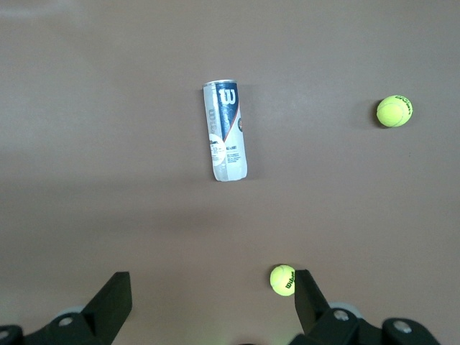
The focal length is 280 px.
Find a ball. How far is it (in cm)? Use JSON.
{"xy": [395, 109], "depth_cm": 57.6}
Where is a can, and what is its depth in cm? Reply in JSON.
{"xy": [221, 93], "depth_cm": 55.9}
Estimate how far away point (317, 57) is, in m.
0.614
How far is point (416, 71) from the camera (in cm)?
61.2
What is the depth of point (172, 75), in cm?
62.9
